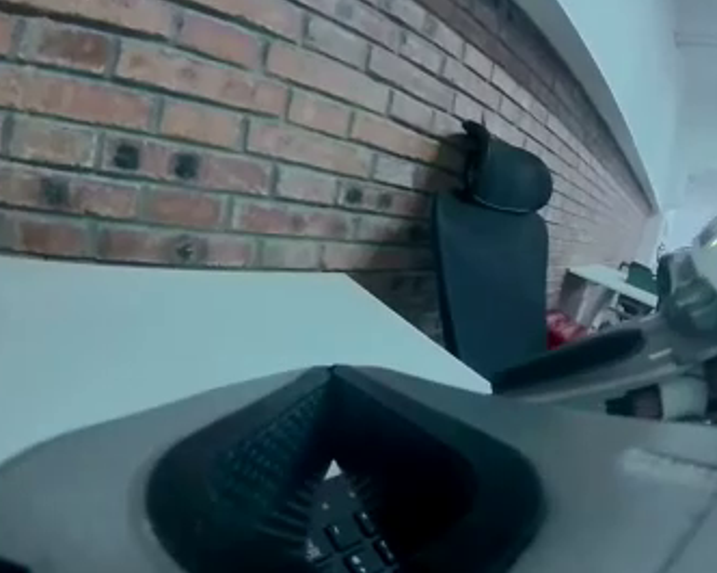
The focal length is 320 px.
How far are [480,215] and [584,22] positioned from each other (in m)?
0.596

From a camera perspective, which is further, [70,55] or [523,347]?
[523,347]

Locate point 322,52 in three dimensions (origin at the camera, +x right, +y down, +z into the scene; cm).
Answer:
(-4.7, -34.8, 40.7)

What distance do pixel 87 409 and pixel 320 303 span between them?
0.326 m

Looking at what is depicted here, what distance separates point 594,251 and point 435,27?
6.045 ft

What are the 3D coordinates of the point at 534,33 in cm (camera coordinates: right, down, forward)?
(52.0, -67.1, 69.0)

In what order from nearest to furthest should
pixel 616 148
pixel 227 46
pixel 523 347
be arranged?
pixel 227 46, pixel 523 347, pixel 616 148

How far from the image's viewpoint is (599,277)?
1550 mm

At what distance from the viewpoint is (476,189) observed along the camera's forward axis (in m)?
0.566

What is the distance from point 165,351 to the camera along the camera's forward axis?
0.918 feet

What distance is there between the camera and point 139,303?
32.6 centimetres

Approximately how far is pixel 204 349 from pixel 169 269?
0.185 metres

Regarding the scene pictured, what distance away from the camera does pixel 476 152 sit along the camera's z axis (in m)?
0.571

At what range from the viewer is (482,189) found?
0.574 metres

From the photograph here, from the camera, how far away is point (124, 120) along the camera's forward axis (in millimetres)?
300

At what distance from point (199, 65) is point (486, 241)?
1.849 feet

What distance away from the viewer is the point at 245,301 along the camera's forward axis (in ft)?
1.363

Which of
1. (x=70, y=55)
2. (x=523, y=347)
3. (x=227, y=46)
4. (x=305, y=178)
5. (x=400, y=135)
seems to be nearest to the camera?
(x=70, y=55)

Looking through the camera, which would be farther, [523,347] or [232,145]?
[523,347]

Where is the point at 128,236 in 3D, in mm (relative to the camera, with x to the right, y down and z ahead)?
(-304, -55, 368)

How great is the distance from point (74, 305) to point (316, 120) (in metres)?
0.411

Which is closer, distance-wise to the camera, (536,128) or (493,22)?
(493,22)

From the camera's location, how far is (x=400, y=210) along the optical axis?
64.4 centimetres
